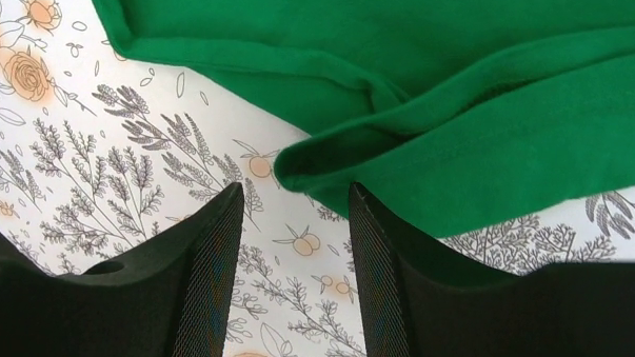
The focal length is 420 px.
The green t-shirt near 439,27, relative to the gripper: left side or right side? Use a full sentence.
Relative to the gripper, the green t-shirt near 439,27 is on the right.
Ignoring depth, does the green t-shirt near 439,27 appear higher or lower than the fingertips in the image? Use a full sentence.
The green t-shirt near 439,27 is higher in the image.
